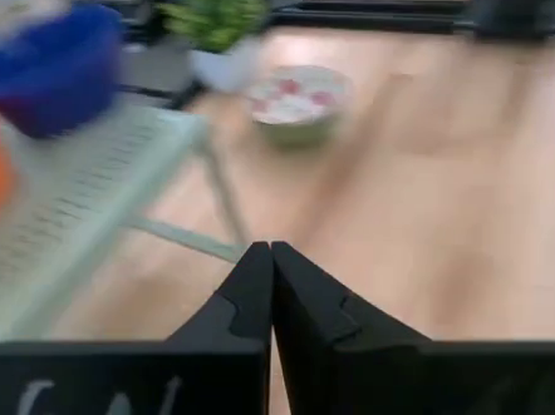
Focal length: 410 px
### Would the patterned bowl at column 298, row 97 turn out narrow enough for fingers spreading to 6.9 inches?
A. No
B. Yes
B

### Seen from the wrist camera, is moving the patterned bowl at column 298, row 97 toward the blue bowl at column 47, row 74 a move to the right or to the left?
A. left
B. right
A

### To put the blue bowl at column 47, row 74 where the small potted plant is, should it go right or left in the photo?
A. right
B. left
A

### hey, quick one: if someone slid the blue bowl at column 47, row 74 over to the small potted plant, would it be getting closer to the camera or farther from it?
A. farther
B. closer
A

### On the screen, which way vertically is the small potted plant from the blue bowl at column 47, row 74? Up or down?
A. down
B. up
B

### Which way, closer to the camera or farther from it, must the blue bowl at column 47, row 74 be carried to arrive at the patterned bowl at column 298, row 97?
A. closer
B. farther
B

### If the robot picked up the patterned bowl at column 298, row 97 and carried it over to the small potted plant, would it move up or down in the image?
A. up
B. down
A

